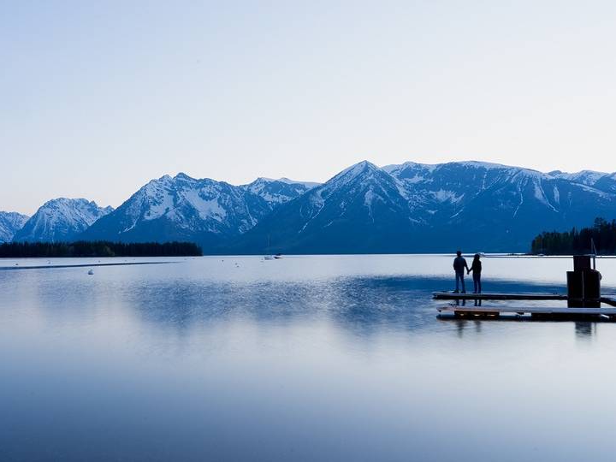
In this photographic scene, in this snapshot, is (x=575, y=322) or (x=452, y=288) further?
(x=452, y=288)

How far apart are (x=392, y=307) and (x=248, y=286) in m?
32.6

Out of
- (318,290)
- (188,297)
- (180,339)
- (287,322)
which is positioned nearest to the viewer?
(180,339)

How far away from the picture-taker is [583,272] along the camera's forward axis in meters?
43.6

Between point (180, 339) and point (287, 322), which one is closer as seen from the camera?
point (180, 339)

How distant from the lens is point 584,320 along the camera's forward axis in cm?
3588

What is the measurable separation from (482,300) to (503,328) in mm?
20126

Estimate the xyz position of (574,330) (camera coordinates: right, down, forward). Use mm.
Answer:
(13860, 5173, 31028)

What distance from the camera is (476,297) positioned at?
49.5 meters

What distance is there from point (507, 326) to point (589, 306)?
41.9ft

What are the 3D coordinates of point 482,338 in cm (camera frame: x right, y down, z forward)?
(821, 506, 2811)

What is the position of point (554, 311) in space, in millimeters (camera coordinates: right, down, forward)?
(15269, 4989, 36898)

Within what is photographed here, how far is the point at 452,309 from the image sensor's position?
3748 centimetres

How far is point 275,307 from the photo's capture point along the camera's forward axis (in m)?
43.1

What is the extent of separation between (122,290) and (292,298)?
71.3 ft

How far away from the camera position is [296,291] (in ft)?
203

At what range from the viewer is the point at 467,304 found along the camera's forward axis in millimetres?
47316

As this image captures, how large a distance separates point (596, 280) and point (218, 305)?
2762 cm

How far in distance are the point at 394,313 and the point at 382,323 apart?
5.84m

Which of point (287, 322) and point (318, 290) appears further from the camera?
point (318, 290)

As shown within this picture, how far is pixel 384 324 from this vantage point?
32284 mm

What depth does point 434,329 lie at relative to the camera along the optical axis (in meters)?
30.8

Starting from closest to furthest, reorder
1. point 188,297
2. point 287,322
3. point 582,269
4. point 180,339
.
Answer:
1. point 180,339
2. point 287,322
3. point 582,269
4. point 188,297
